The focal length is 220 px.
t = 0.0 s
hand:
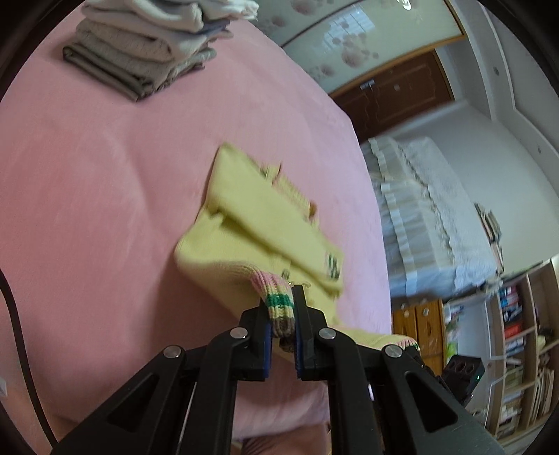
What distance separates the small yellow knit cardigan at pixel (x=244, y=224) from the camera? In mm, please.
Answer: 284
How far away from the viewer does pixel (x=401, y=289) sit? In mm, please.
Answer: 1195
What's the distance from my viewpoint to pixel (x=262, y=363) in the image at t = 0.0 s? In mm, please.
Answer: 69
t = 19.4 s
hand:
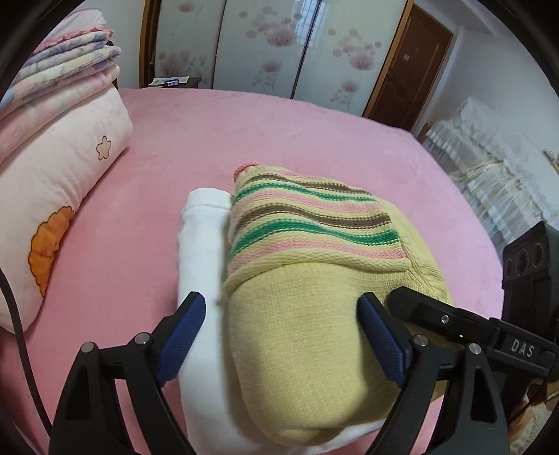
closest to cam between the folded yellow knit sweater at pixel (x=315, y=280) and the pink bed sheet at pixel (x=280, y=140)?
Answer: folded yellow knit sweater
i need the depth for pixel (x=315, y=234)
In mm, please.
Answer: 128
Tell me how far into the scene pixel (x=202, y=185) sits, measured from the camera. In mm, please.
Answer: 479
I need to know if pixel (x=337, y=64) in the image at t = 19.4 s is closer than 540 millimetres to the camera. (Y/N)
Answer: N
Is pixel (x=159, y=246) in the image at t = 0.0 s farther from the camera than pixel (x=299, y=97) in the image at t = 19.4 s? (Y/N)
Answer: N
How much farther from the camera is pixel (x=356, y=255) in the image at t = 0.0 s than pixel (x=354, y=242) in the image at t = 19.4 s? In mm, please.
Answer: 448
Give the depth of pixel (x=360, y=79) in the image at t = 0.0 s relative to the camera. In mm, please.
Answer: 1611
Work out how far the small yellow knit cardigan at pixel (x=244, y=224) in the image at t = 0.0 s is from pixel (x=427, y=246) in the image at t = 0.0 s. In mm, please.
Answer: 1322
